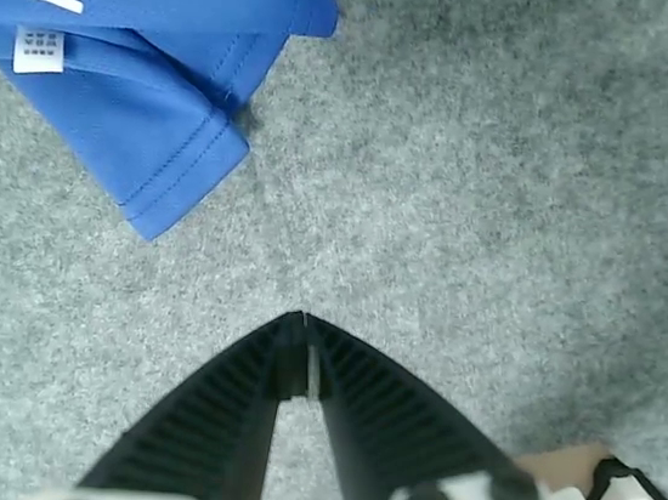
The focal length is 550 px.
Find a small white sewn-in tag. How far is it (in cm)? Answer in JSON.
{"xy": [39, 50], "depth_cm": 16.4}
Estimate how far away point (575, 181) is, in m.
0.209
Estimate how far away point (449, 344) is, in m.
0.229
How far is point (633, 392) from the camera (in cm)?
23.3
